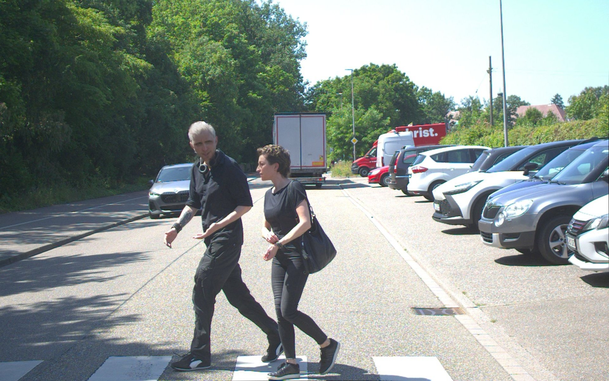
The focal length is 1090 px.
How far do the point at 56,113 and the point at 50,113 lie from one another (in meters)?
1.56

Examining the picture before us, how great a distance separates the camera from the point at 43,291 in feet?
44.7

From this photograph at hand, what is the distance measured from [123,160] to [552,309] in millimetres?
46309

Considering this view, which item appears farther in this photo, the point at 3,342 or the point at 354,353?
the point at 3,342

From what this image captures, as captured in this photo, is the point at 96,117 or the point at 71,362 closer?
the point at 71,362

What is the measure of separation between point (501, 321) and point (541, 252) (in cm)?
411

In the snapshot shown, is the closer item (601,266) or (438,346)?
(438,346)

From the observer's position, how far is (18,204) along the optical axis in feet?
120

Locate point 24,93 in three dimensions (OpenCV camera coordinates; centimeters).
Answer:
(-924, -307, 3618)

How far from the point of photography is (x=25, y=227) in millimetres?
26463

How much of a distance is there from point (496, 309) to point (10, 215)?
23968mm

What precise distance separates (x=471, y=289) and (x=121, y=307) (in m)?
4.04

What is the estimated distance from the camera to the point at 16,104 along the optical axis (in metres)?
36.4

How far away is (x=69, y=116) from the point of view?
4262 cm

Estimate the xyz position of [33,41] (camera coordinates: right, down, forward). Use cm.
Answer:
(-902, -482, 3636)

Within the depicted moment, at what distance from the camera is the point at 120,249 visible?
64.5ft

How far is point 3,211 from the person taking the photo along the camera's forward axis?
33329 mm

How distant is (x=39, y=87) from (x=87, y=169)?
978 cm

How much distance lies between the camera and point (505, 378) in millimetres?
7774

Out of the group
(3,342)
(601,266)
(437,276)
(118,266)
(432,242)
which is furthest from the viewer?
(432,242)

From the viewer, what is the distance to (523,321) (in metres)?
10.1

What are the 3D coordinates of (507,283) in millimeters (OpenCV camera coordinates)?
(2447, 1148, 12957)

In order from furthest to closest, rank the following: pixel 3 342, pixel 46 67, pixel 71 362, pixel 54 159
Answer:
1. pixel 54 159
2. pixel 46 67
3. pixel 3 342
4. pixel 71 362
